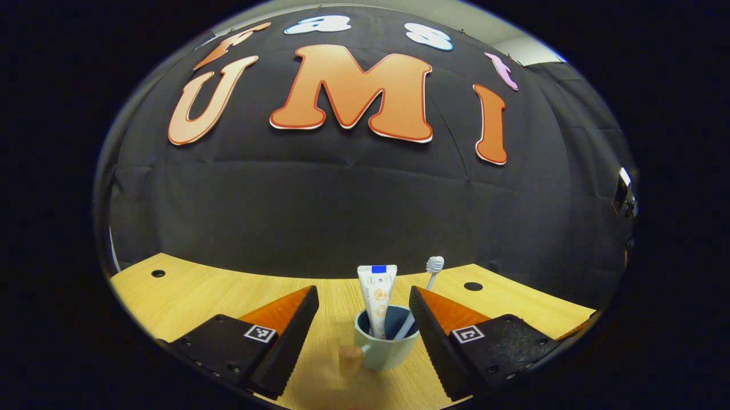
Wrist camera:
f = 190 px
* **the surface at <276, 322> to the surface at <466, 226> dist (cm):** 66
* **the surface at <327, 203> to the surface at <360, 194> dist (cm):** 9
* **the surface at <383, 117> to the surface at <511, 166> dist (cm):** 61
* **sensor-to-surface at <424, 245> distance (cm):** 55
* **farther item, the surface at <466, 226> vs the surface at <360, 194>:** surface at <466, 226>
